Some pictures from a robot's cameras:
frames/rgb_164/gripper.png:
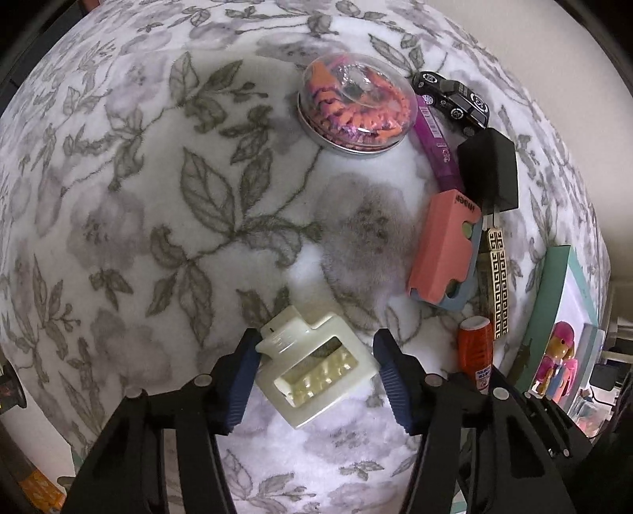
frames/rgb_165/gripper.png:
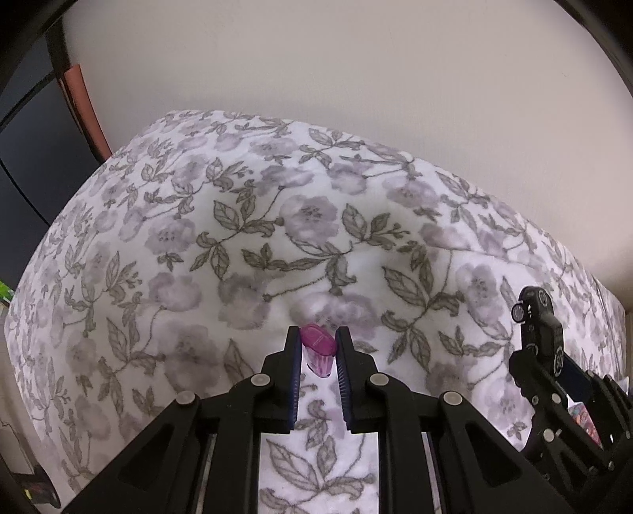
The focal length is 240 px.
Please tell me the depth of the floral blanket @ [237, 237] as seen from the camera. Looks like 252 mm.
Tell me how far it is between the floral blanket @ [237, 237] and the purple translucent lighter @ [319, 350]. I get 181 mm.
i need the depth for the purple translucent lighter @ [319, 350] Close to 110 mm.
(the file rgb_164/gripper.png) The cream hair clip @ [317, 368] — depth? About 111 mm from the camera.
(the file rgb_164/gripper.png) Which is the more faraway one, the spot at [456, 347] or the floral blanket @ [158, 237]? The spot at [456, 347] is farther.
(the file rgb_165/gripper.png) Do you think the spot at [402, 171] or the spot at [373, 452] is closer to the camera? Closer: the spot at [373, 452]
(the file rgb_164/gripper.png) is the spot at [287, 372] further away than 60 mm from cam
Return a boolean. True
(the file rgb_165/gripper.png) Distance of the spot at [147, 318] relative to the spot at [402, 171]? It comes to 360 mm.
